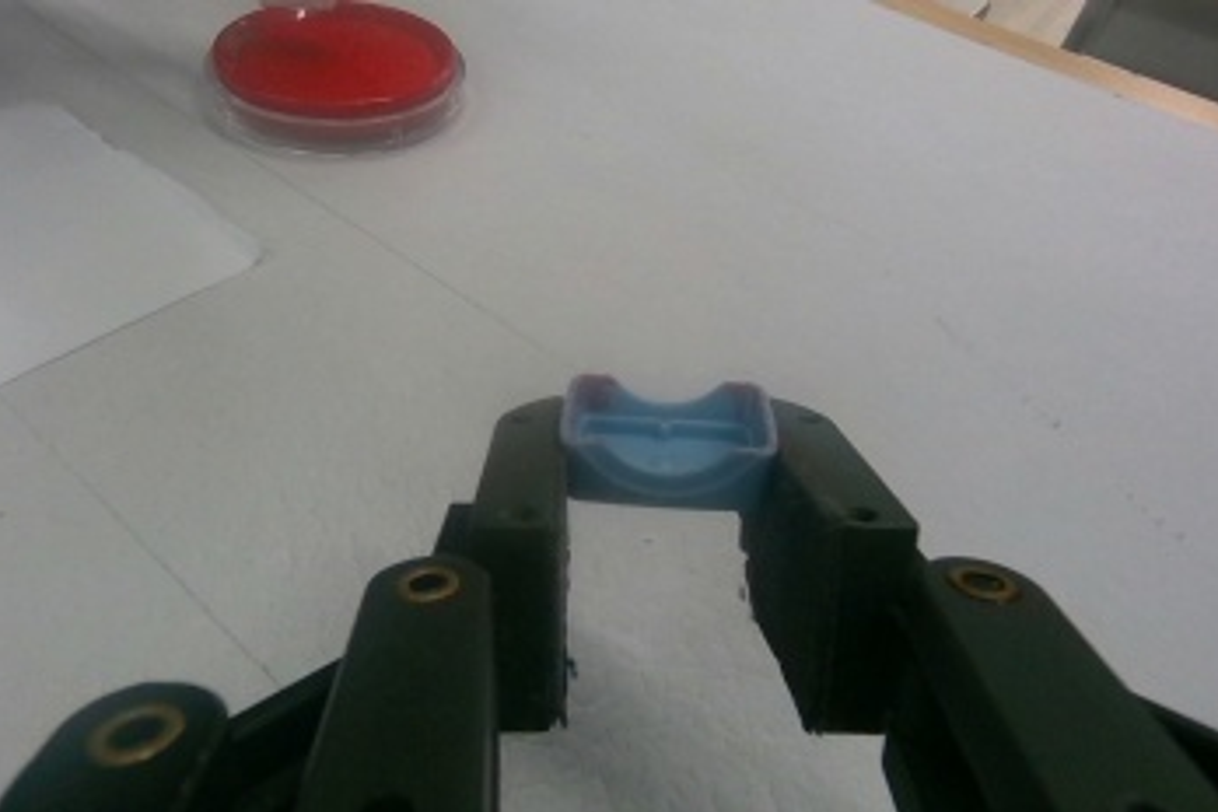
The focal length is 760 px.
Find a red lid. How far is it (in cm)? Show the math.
Position in the image: (348, 61)
Edge pixels: (215, 61), (456, 61)
Apparent size = 456 − 215 = 241 px
Real size ≈ 7.3 cm
Distance from the camera = focal length × real size / apparent size = 760 × 7.3 / 241 = 23.0 cm
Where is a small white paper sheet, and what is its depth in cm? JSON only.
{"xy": [33, 239], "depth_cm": 18.9}
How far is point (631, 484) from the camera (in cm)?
7.9
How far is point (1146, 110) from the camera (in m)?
0.326
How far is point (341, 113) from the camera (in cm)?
22.2
